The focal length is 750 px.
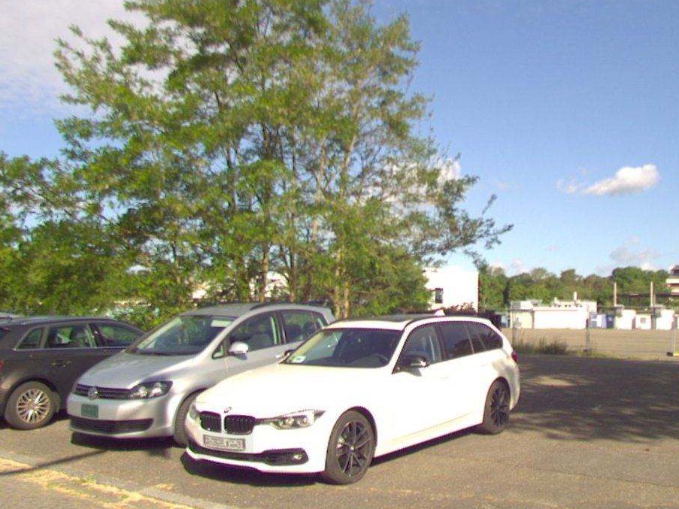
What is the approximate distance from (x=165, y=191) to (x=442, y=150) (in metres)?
10.0

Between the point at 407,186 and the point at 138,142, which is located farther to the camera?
the point at 407,186

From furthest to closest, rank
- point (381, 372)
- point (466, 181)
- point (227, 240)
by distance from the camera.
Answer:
point (466, 181), point (227, 240), point (381, 372)

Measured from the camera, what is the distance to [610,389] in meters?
12.6

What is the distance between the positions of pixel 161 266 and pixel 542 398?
8.41 meters

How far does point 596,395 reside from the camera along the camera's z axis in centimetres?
1189

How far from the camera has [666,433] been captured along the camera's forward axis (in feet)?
27.7

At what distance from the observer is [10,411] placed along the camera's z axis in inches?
389

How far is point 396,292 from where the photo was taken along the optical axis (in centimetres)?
1941

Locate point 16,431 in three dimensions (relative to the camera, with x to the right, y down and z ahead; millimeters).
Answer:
(-4158, 2232, 9959)

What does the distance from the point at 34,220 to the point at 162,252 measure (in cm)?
270

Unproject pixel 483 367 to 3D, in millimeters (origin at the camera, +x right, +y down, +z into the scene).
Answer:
(1687, 1276, 8593)

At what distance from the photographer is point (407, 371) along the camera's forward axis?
7.47 metres

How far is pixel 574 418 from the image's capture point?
9.68 meters

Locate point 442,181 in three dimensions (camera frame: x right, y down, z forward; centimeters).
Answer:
(279, -189, 2009)

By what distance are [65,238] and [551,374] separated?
10.5 meters

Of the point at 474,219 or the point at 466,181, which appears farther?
the point at 466,181

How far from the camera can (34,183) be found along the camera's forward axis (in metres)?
16.6

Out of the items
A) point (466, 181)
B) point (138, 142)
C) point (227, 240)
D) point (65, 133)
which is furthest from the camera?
point (466, 181)

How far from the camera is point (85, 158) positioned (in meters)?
19.2

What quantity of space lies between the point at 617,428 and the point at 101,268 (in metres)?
10.5

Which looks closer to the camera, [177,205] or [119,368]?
[119,368]

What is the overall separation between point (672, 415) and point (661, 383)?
4.02m
